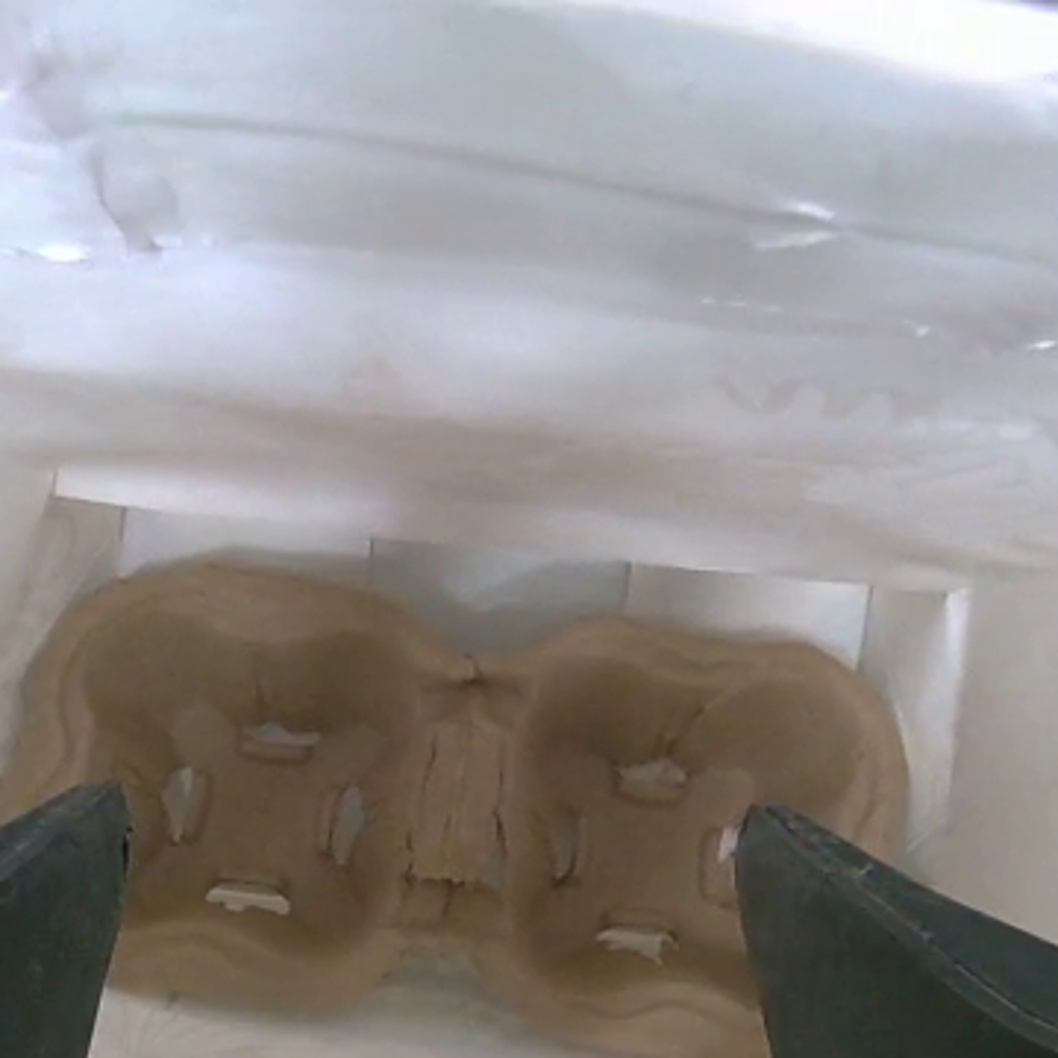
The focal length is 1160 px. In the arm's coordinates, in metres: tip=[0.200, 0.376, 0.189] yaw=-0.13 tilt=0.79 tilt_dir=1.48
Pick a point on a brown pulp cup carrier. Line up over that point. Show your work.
Brown pulp cup carrier: at (362, 794)
Spot straight below the gripper: (451, 729)
Gap right in the picture: about -0.021 m
Gap up in the picture: about -0.016 m
Picture right, in the arm's axes = (cos(yaw), sin(yaw)) = (cos(-0.13), sin(-0.13)) = (0.992, -0.130)
Picture up, in the arm's axes = (-sin(yaw), cos(yaw)) = (0.130, 0.992)
Move = gap right * picture right + gap up * picture up = -0.021 * (0.992, -0.130) + (-0.016) * (0.130, 0.992) = (-0.023, -0.013) m
Target = tip + move = (0.200, 0.376) + (-0.023, -0.013) = (0.177, 0.363) m
Distance to move = sqrt((-0.023)^2 + (-0.013)^2) = 0.026 m
Lined up before moving (within 0.02 m)? 0.026 >= 0.02, so no
